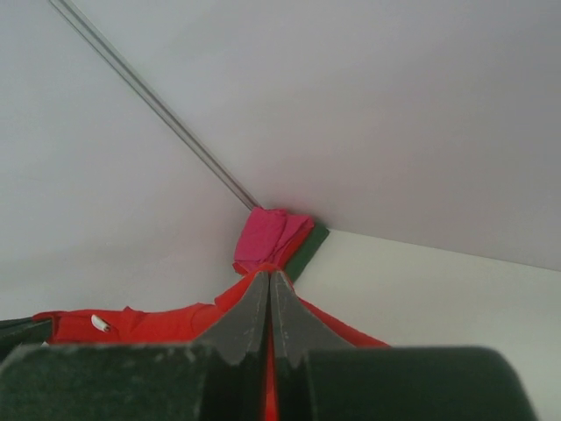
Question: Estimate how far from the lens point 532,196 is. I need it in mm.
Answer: Estimated at 442 millimetres.

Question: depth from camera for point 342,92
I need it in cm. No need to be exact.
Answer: It's about 48 centimetres away.

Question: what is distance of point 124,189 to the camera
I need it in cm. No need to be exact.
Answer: Looks like 82 centimetres.

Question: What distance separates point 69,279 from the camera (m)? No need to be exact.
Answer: Close to 0.78 metres.

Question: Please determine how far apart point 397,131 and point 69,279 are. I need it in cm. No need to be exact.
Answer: Approximately 76 centimetres.

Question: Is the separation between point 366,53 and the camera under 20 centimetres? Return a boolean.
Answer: False

